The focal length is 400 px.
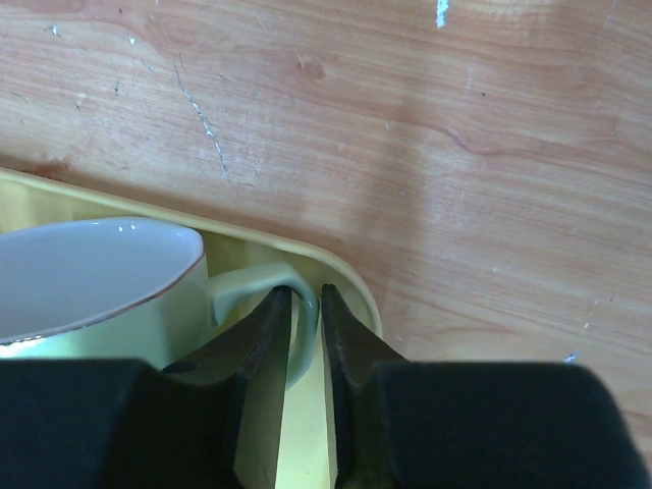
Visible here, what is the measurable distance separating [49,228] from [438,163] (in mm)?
137

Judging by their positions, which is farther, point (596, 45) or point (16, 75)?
point (16, 75)

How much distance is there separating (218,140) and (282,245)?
44mm

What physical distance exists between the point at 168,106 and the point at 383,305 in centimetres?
10.8

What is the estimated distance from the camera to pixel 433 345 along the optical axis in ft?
0.508

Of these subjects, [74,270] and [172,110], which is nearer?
[74,270]

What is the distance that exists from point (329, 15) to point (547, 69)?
0.070 m

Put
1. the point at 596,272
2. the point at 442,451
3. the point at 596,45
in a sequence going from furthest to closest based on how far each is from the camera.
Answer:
1. the point at 596,272
2. the point at 596,45
3. the point at 442,451

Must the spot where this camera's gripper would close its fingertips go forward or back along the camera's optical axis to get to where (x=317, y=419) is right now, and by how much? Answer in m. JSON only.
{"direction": "forward", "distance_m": 0.022}

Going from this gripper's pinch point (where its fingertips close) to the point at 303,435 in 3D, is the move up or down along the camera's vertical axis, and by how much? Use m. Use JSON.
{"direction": "down", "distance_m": 0.066}

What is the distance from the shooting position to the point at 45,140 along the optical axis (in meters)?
0.152

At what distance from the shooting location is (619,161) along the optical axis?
0.125m

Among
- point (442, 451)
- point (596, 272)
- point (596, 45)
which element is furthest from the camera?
point (596, 272)

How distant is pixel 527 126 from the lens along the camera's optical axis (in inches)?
4.97

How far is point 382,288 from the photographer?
15.1 centimetres

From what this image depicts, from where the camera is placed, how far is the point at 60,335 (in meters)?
0.093

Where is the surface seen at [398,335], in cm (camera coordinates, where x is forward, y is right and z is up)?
(15.6, 3.0, -3.7)

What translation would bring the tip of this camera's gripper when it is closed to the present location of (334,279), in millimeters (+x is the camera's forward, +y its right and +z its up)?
(-1, 11, 6)

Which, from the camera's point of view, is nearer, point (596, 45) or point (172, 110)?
point (596, 45)

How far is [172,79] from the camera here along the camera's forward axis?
0.453ft

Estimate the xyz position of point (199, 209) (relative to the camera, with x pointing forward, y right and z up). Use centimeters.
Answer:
(15.2, -4.8, 1.2)

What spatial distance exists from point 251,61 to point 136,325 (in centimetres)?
9.1

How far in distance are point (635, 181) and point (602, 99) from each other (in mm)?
29

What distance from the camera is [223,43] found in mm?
132

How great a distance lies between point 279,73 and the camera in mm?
132

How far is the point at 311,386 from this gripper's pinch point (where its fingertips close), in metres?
0.044

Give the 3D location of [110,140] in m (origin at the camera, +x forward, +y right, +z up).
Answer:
(0.148, -0.080, 0.038)
